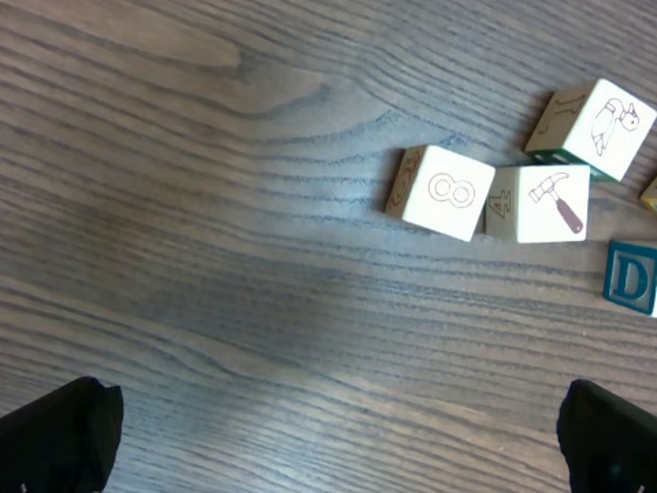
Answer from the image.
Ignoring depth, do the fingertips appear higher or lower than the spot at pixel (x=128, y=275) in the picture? lower
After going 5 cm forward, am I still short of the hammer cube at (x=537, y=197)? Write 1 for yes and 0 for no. 1
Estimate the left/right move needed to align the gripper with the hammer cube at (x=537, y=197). 3.3 in to the right
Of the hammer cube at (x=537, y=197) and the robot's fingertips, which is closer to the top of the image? the hammer cube at (x=537, y=197)
